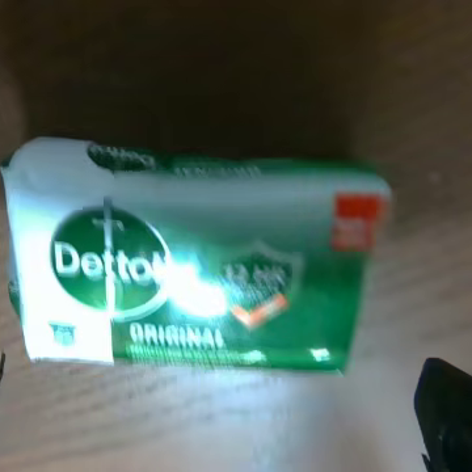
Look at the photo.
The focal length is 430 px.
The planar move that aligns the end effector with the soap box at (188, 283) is 0.4 centimetres to the left and 2.0 centimetres up.
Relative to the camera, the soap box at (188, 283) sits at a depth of 9.8 centimetres.
